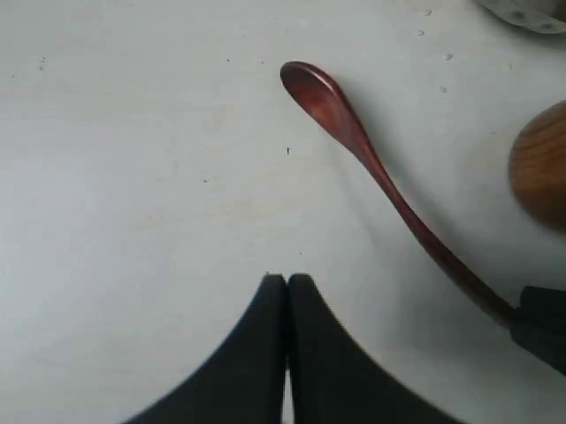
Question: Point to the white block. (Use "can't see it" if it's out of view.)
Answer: can't see it

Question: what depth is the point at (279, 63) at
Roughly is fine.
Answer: 0.25 m

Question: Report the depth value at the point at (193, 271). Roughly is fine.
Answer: 0.23 m

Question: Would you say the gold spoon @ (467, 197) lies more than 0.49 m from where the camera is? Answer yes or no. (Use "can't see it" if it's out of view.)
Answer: can't see it

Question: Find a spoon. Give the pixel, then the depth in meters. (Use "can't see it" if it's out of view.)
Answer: (354, 132), 0.24 m

